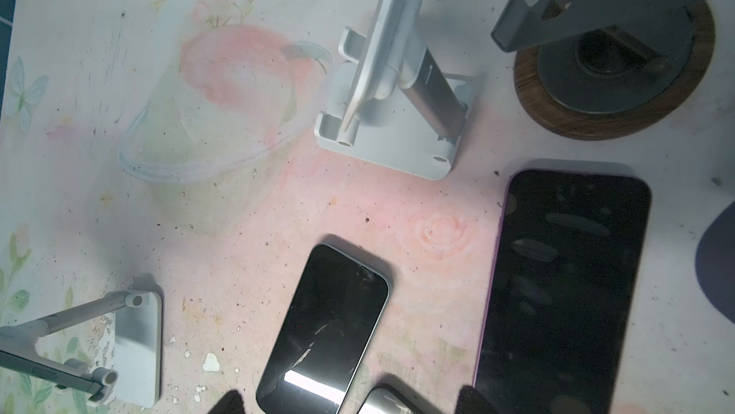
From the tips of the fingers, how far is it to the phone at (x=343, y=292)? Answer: roughly 131 mm
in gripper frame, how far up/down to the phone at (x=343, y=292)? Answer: 49 mm down
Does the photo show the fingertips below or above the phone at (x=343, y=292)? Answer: below
